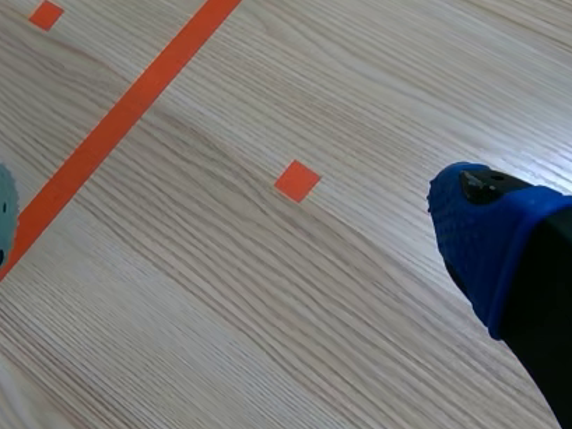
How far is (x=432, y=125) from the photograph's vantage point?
315 mm

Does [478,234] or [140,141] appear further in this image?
[140,141]

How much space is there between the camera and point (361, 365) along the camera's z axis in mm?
283

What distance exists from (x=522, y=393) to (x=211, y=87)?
9.44 inches

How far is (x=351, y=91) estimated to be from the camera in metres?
0.327

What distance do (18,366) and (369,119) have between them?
24.1cm

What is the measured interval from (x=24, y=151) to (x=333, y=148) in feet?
0.637

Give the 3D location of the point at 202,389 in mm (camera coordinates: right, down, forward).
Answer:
(-43, 90, 288)

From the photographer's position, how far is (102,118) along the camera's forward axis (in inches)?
13.39

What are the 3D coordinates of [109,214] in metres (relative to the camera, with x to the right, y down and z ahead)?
(-0.104, 0.000, 0.321)

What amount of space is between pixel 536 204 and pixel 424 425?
214mm

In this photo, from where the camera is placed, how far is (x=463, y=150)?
309mm

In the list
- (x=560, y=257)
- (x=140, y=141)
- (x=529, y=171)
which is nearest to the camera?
(x=560, y=257)

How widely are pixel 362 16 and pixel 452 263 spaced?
10.67 inches

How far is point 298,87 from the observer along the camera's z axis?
33.1 centimetres

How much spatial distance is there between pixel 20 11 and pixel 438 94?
29.3cm

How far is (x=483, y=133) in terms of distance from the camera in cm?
31.0

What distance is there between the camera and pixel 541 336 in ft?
0.289

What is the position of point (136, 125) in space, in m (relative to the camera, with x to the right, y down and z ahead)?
(-0.093, -0.056, 0.336)

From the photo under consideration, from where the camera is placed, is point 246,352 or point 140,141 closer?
point 246,352

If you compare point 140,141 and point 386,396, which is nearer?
point 386,396

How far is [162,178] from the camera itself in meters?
0.324

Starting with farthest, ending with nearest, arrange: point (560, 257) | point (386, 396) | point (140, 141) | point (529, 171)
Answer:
point (140, 141) → point (529, 171) → point (386, 396) → point (560, 257)
